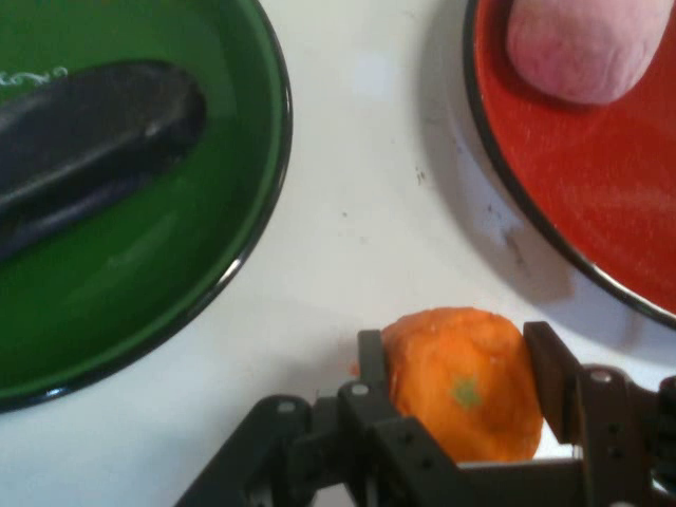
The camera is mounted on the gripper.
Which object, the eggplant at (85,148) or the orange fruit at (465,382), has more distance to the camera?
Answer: the eggplant
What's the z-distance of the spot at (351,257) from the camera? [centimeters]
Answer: 26.6 cm
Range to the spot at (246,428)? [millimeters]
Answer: 124 mm
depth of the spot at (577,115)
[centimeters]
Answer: 30.0 cm
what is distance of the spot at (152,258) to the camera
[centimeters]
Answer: 24.6 cm
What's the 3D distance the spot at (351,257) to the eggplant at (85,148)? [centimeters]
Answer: 11.0 cm
